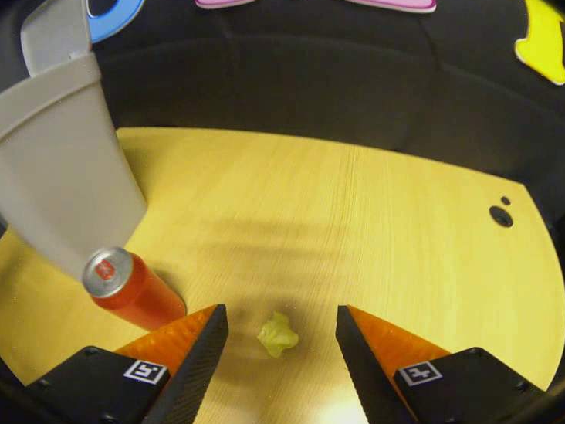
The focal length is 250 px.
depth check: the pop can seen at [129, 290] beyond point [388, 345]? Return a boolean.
True
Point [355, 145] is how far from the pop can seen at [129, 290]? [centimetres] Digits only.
52.9
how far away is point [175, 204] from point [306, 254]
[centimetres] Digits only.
24.7
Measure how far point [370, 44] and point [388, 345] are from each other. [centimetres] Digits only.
48.1
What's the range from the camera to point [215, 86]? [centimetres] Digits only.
47.4
